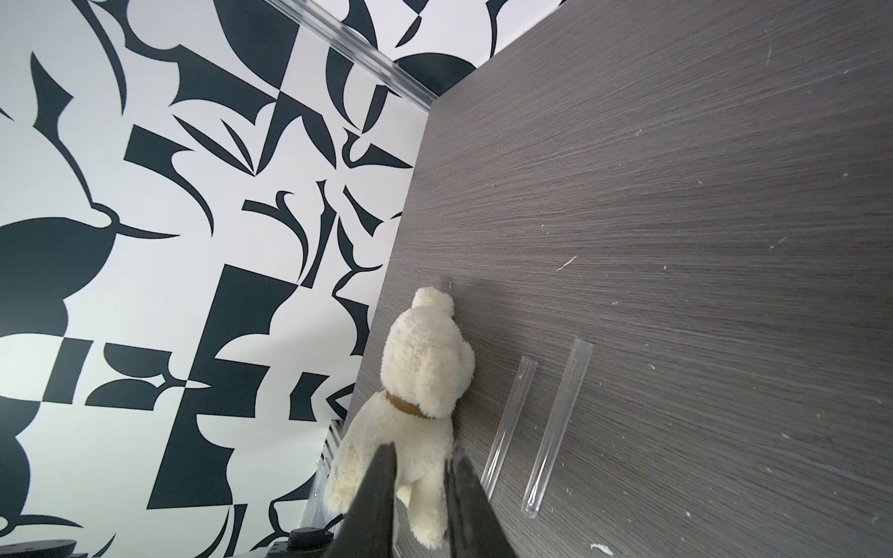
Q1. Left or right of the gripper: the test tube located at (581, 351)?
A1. To center on the test tube located at (581, 351), the arm must translate right.

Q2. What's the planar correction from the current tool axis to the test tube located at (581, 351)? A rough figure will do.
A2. Aligning the claw with the test tube located at (581, 351) in gripper coordinates takes 13 cm right and 9 cm down.

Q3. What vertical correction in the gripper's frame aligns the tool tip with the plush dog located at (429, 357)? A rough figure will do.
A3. The gripper's vertical error to the plush dog located at (429, 357), expressed in its own frame, is 11 cm down.

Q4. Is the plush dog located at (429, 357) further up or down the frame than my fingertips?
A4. The plush dog located at (429, 357) is further up in the frame.

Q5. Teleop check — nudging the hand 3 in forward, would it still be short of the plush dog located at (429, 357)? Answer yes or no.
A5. Yes.

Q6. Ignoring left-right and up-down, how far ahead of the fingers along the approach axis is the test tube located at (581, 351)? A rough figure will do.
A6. In the pointing direction, the distance still to close between the jaws and the test tube located at (581, 351) is 16 cm.

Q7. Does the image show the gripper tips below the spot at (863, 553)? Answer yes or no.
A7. No.

